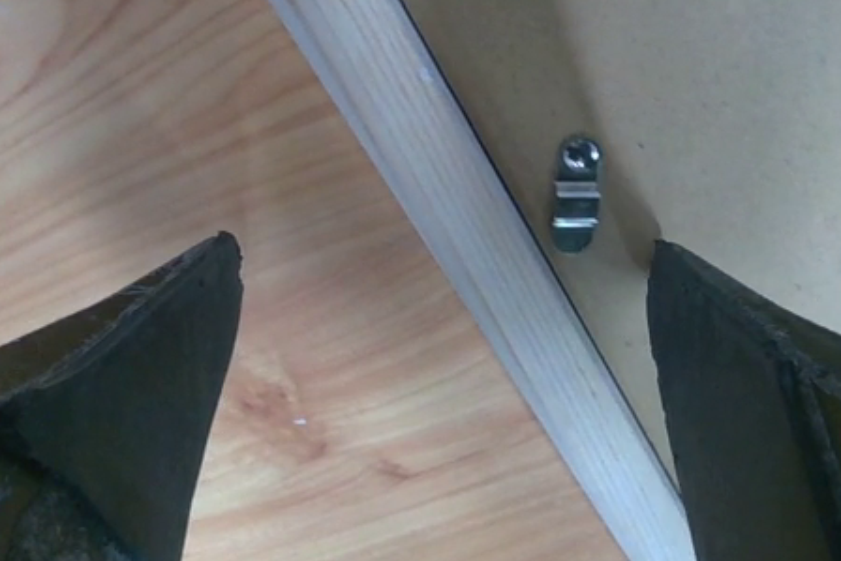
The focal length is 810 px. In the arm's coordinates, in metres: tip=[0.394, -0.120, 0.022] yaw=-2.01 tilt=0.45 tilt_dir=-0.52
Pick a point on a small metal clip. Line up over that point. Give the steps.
Small metal clip: at (575, 220)
Spot straight below the gripper: (439, 238)
Error right in the image ≈ 0.026 m
Error up in the image ≈ 0.004 m
Image right, in the arm's axes = (cos(yaw), sin(yaw)) = (cos(-2.01), sin(-2.01)) = (-0.425, -0.905)
Image up, in the arm's axes = (-sin(yaw), cos(yaw)) = (0.905, -0.425)
Move = error right × image right + error up × image up = 0.026 × (-0.425, -0.905) + 0.004 × (0.905, -0.425) = (-0.007, -0.025) m
New position = tip + move = (0.394, -0.120) + (-0.007, -0.025) = (0.387, -0.145) m
Length of the move = √((-0.007)² + (-0.025)²) = 0.026 m
Lined up already (within 0.02 m)? 0.026 ≥ 0.02, so no
